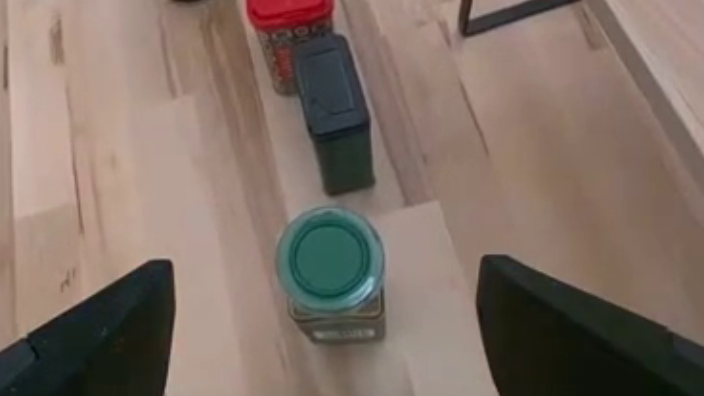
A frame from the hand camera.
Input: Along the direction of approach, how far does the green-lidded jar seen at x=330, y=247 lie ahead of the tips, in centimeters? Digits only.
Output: 13.8
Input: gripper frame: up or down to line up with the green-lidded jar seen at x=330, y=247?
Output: down
